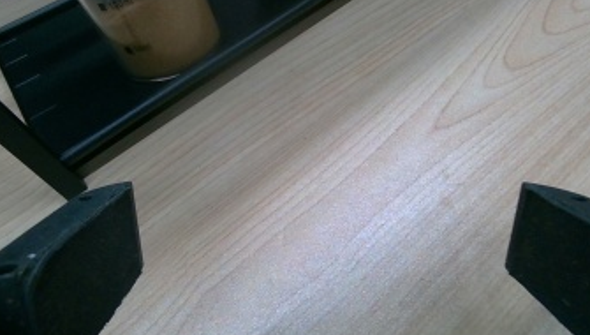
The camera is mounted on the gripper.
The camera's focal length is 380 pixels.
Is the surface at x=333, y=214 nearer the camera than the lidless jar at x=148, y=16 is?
Yes.
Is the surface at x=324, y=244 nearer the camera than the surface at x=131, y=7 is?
Yes.
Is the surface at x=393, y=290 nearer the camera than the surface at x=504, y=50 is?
Yes.
